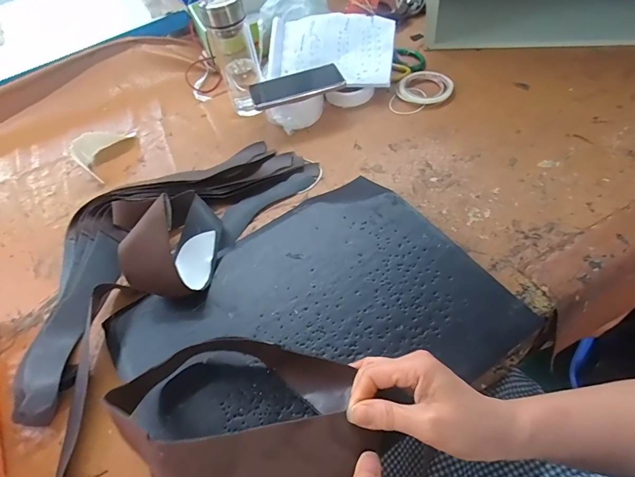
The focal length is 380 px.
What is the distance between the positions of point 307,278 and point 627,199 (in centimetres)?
43.5

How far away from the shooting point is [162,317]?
18.55 inches

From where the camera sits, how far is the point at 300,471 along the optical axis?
0.284m

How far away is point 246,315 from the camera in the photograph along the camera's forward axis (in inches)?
17.92

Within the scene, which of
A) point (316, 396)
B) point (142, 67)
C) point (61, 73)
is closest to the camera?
point (316, 396)

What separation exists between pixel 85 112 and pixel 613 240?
1034 mm

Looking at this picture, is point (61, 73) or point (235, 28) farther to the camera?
point (61, 73)

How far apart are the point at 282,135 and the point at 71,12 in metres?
0.756

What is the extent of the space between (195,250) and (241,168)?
19.0cm

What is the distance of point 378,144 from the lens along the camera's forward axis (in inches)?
24.93

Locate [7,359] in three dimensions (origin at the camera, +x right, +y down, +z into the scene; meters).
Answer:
(-0.391, 0.153, 0.480)

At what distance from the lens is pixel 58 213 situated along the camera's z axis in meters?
0.635

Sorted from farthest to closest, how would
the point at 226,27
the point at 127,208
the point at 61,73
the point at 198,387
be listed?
the point at 61,73 > the point at 226,27 > the point at 127,208 > the point at 198,387

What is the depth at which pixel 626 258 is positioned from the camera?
453 mm

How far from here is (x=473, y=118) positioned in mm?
625

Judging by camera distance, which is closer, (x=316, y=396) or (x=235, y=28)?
(x=316, y=396)

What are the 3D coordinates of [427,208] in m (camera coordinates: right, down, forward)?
(0.156, -0.043, 0.541)

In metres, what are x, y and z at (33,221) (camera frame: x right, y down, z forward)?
(-0.468, -0.028, 0.628)

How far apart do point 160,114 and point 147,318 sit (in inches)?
19.85

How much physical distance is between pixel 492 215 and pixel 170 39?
81.8 centimetres

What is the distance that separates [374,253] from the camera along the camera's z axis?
48.4cm

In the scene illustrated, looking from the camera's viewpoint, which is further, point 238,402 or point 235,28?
point 235,28

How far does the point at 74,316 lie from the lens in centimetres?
48.2
